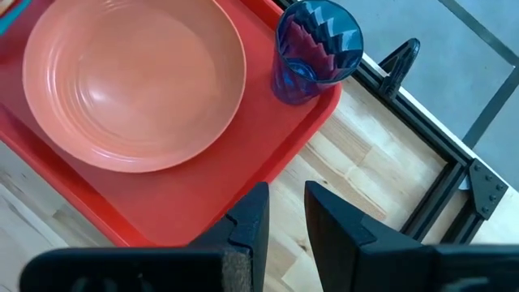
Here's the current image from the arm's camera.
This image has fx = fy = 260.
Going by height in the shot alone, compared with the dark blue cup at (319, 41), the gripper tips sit lower.
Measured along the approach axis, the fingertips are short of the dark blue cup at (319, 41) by 23 cm.
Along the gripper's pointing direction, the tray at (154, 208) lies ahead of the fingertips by 18 cm.
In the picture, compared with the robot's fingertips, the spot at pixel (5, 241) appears lower.
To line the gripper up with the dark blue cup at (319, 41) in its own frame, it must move 6 cm up.
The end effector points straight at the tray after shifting 15 cm to the left and 13 cm down.
